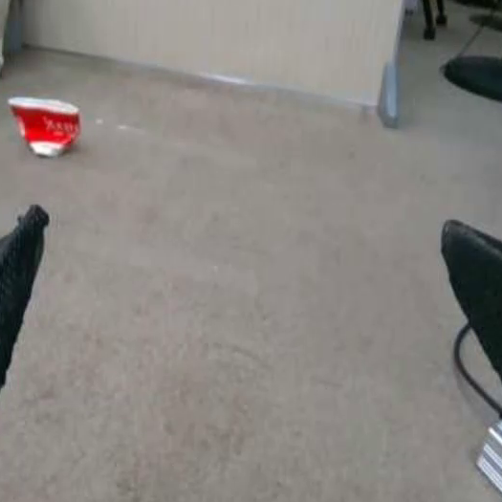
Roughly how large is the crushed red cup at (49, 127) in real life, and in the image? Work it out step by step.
Physical span ≈ 13.5 cm
Edge pixels: (18, 124), (80, 131)
Apparent span = sqrt((80 - 18)^2 + (131 - 124)^2) = 62 px
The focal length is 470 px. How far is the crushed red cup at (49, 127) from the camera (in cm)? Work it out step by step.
Depth = focal length * physical span / apparent span = 470 * 13.5 / 62 = 102.3 cm
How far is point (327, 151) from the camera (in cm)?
111.1
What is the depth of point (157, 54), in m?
1.466
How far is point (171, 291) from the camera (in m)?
0.683
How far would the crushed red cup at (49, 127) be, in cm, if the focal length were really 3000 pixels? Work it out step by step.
Depth = focal length * physical span / apparent span = 3000 * 13.5 / 62 = 653.2 cm
